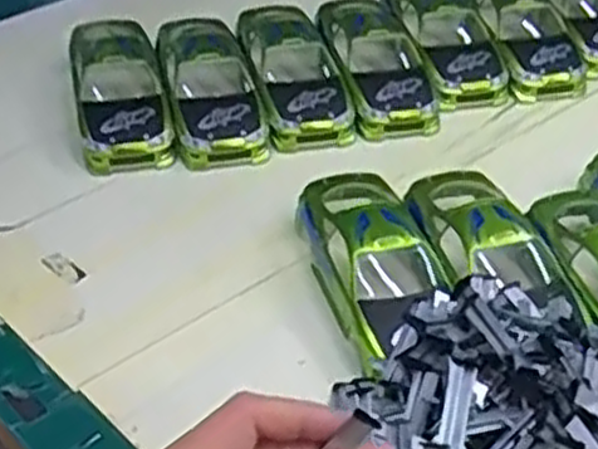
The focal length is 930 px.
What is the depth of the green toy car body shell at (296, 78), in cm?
54.8
